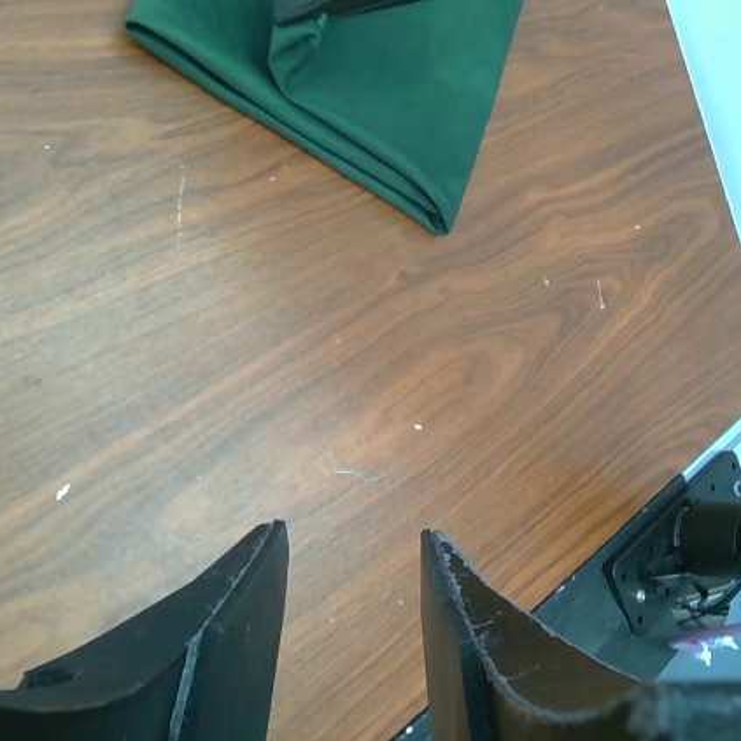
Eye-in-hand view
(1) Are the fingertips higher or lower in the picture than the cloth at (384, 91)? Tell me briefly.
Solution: In the picture, the fingertips appear lower than the cloth at (384, 91).
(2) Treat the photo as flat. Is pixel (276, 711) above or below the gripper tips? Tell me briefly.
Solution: Pixel (276, 711) appears below the gripper tips in the photo.
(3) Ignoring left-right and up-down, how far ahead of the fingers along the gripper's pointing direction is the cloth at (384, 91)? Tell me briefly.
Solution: 14.6 inches forward.
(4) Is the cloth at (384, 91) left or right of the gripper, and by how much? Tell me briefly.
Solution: It comes to 0.3 inches to the right.
